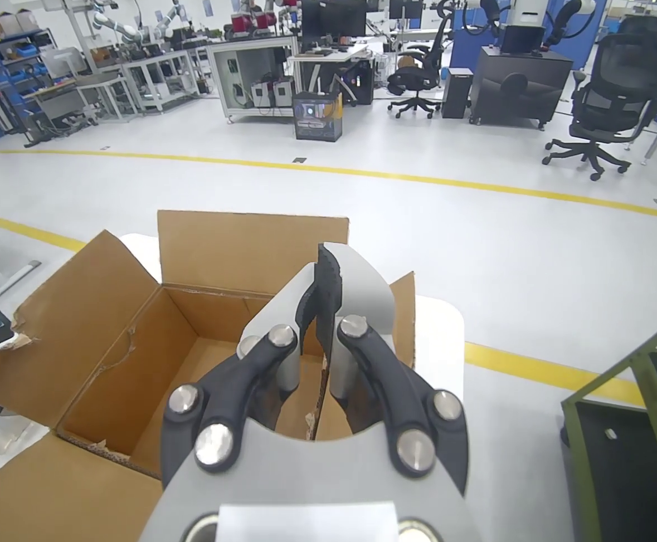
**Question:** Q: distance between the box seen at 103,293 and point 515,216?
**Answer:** 213 centimeters

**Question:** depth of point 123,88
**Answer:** 370 centimeters

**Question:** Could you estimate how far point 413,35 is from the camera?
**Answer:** 397 centimeters

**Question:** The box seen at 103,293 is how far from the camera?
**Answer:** 34 centimeters

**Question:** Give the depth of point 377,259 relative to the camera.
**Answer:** 154 centimeters

